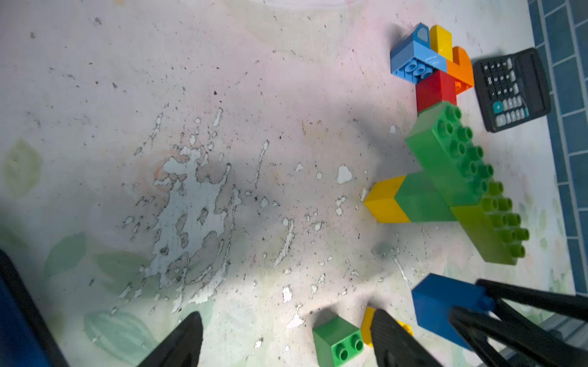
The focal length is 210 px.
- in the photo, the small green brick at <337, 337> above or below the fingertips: Below.
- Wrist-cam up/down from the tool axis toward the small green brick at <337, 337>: Down.
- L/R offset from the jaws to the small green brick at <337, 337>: Right: 4.2 cm.
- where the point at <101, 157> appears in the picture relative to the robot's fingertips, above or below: Above.
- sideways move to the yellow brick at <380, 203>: Right: 9.5 cm.
